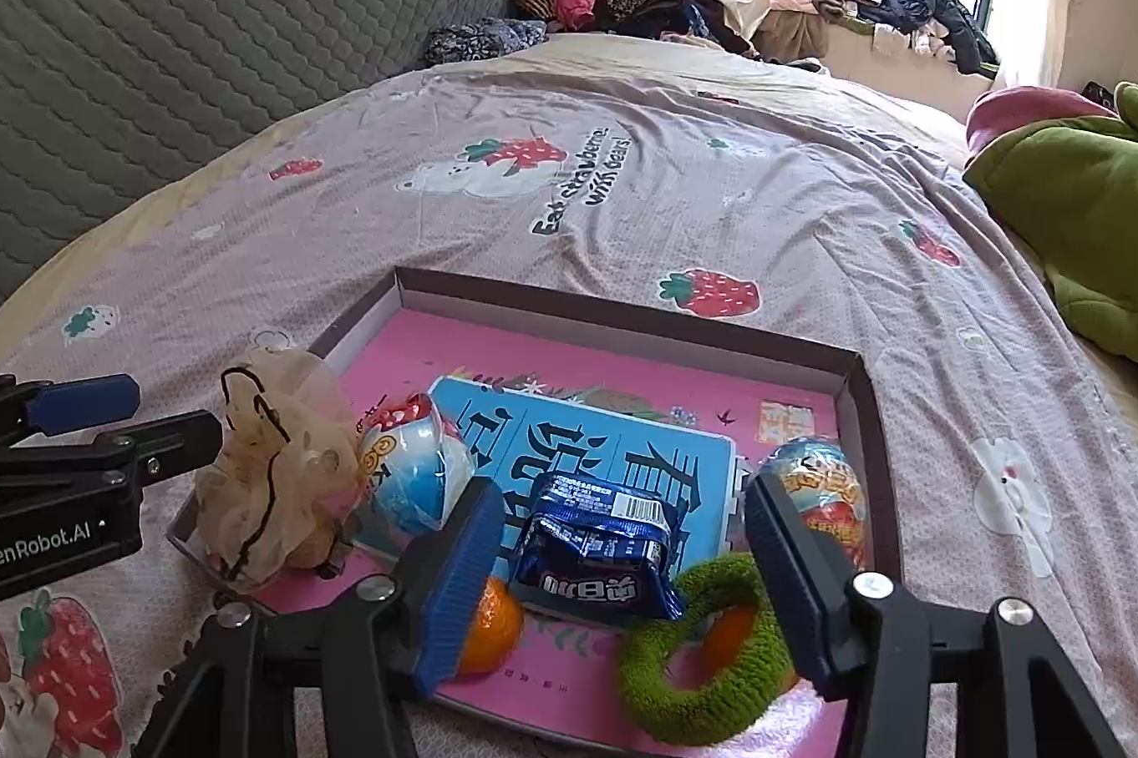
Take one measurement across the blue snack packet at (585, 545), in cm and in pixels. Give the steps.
Actual size ≈ 5.3 cm
Edges: (522, 530), (671, 567)
Size in the image = sqrt((671 - 522)^2 + (567 - 530)^2) = 154 px
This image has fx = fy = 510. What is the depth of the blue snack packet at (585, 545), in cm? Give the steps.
Distance from the camera = focal length * actual size / size in the image = 510 * 5.3 / 154 = 17.6 cm
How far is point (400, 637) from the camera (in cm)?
6.5
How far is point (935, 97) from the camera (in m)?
2.102
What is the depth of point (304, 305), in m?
0.298
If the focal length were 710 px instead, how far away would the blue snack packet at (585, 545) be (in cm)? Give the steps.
Distance from the camera = focal length * actual size / size in the image = 710 * 5.3 / 154 = 24.4 cm
